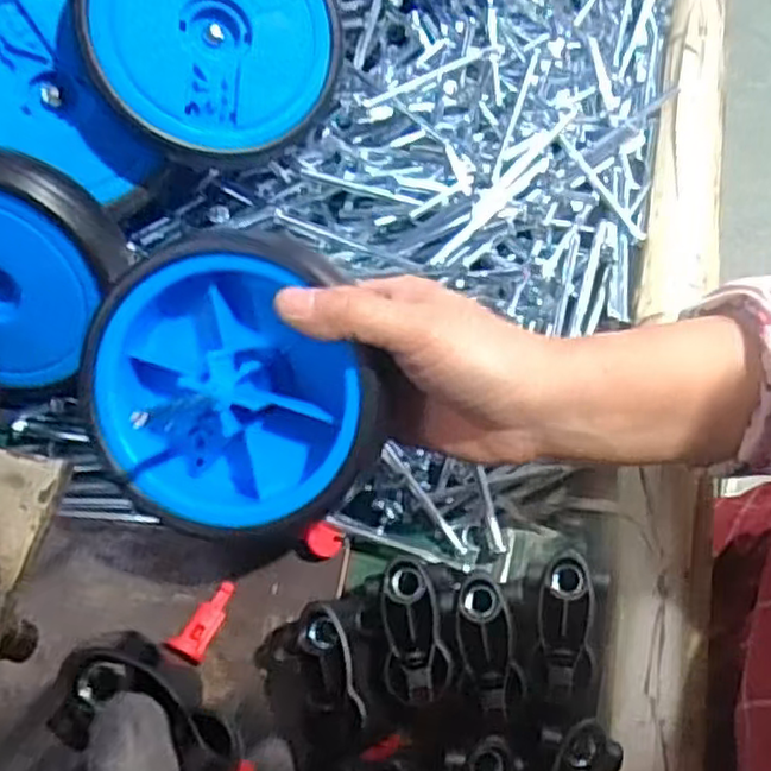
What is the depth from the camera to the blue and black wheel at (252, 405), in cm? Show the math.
Edges: (233, 231), (233, 540)
Real size parallel to the image plane: about 13.5 cm
Apparent size = 540 - 231 = 309 px
Focal length: about 850 px
Depth = focal length * real size / apparent size = 850 * 13.5 / 309 = 37.1 cm
